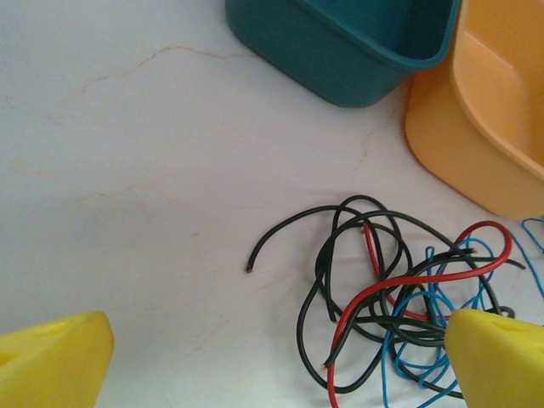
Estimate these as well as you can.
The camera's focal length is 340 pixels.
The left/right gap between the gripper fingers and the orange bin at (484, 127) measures 131 mm to the right.
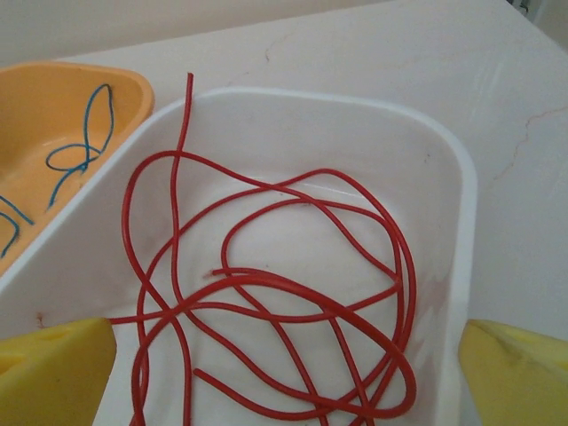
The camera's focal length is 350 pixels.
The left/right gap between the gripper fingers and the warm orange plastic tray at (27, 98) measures 192 mm to the left.
